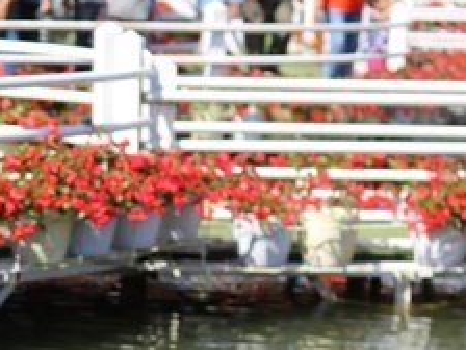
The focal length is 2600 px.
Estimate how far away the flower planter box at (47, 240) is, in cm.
1446.9
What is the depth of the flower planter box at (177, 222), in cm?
1567.2
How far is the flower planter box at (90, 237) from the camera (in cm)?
1481.2
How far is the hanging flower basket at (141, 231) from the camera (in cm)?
1518.0
